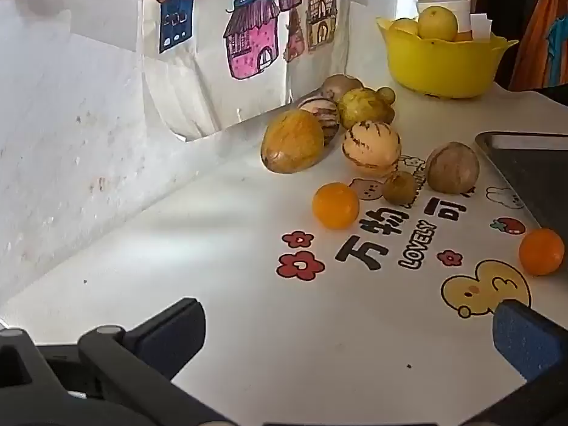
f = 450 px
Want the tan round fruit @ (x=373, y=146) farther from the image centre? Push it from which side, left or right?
Left.
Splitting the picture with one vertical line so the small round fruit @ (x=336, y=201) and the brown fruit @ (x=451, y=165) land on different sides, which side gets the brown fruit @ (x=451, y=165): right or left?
Right.
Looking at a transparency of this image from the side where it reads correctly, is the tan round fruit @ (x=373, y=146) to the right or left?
Right.
